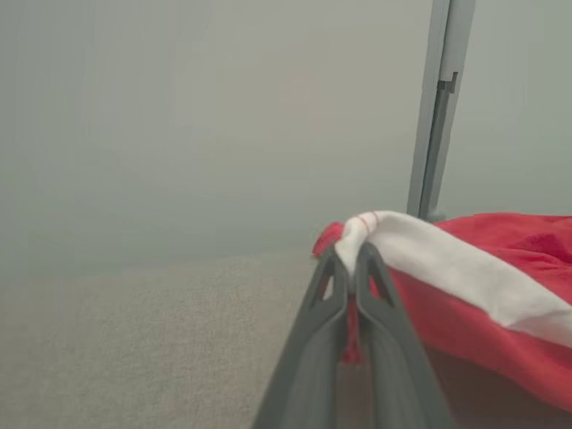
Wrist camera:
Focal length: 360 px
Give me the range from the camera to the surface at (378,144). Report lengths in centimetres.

61.1 centimetres

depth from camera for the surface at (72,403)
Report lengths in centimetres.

21.7 centimetres

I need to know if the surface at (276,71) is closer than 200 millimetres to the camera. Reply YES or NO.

NO

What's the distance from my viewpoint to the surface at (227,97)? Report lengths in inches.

21.6 inches

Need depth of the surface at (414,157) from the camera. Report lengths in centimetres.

63.5 centimetres

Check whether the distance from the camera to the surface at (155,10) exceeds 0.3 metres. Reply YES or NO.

YES

